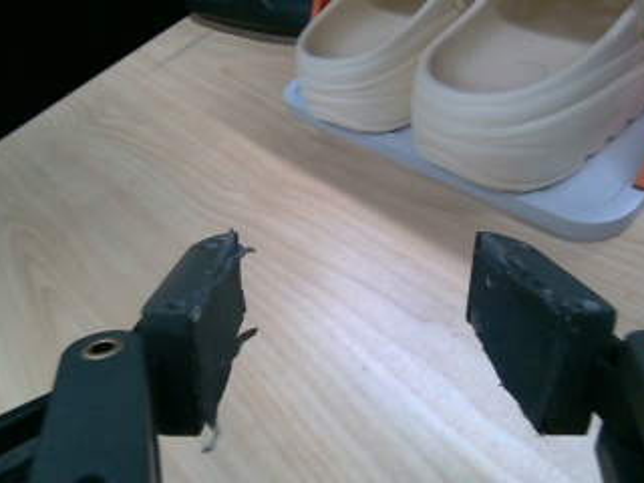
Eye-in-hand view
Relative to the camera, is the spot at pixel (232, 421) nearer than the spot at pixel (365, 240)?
yep
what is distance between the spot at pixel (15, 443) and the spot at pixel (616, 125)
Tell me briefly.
Approximately 247 millimeters.
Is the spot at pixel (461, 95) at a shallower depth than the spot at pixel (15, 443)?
nope
